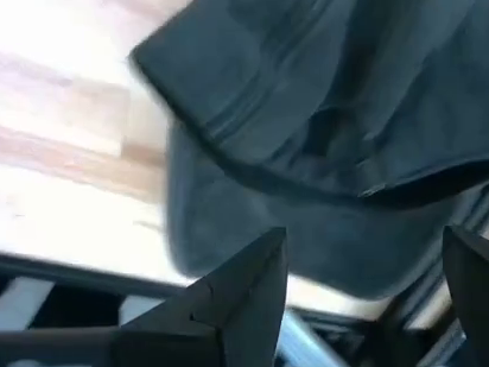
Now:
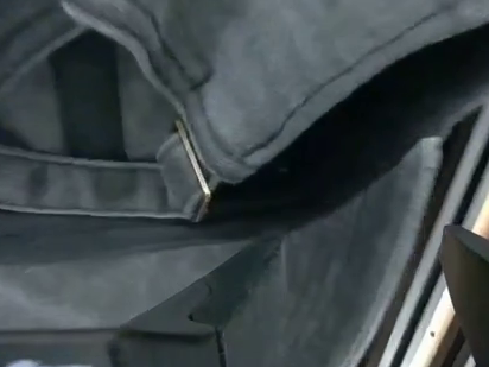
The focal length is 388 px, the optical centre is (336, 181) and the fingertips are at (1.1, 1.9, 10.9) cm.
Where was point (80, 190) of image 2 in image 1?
[305, 172]
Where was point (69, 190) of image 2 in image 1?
[301, 171]
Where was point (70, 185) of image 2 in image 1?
[302, 168]
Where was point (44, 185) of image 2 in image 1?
[292, 165]
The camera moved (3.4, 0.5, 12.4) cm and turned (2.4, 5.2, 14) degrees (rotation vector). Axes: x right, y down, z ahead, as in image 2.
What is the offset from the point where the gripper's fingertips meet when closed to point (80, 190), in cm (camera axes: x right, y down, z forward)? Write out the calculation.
Same point in image 1: (305, 172)
Lens distortion: small
Without the rotation = (305, 172) rotated by (-2.4, -5.2, -14) degrees = (270, 200)
Parallax in x = 270 - 80 = 190 px
Pixels from centre = 270 - 336 = -66 px
Depth = (focal length × move right - pixels from centre × move ahead) / parallax = (388 × 3.4 - (-66) × 12.4) / 190 = (1319.2 - (-818.4)) / 190 = 2137.6 / 190 = 11.3 cm
Right of the camera = (x - centre x) × depth / focal length = (80 - 336) × 11.3 / 388 = -7.5 cm
Down from the camera = (y - centre y) × depth / focal length = (190 - 181) × 11.3 / 388 = 0.3 cm
Offset = (right, down, depth) - fingertips = (-7.5, 0.3, 11.3) - (1.1, 1.9, 10.9) = (-8.6, -1.6, 0.4) cm
Is that point where the fingertips would close? no
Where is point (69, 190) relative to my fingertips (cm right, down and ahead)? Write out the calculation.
Same point in image 1: (301, 171)
Lens distortion: small
Without the rotation = (301, 171) rotated by (-2.4, -5.2, -14) degrees = (266, 200)
Parallax in x = 266 - 69 = 197 px
Pixels from centre = 266 - 336 = -70 px
Depth = (focal length × move right - pixels from centre × move ahead) / parallax = (388 × 3.4 - (-70) × 12.4) / 197 = (1319.2 - (-868)) / 197 = 2187.2 / 197 = 11.1 cm
Right of the camera = (x - centre x) × depth / focal length = (69 - 336) × 11.1 / 388 = -7.6 cm
Down from the camera = (y - centre y) × depth / focal length = (190 - 181) × 11.1 / 388 = 0.3 cm
Offset = (right, down, depth) - fingertips = (-7.6, 0.3, 11.1) - (1.1, 1.9, 10.9) = (-8.7, -1.6, 0.2) cm
Is that point where the fingertips would close? no
